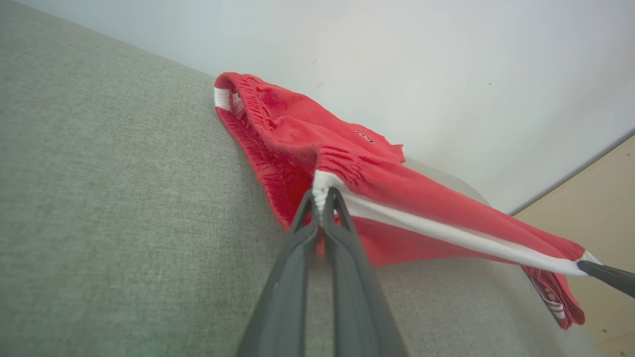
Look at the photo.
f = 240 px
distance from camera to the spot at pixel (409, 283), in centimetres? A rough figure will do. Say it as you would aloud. twenty centimetres
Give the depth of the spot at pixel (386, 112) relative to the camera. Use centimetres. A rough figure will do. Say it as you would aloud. fifty-seven centimetres
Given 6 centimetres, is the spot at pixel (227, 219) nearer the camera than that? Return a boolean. false
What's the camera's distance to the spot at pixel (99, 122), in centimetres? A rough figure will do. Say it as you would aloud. fourteen centimetres
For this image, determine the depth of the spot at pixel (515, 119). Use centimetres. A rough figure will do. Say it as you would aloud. sixty-nine centimetres
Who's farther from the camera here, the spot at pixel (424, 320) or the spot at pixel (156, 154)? the spot at pixel (424, 320)
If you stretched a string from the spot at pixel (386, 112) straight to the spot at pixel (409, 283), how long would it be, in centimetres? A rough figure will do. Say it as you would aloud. forty-six centimetres
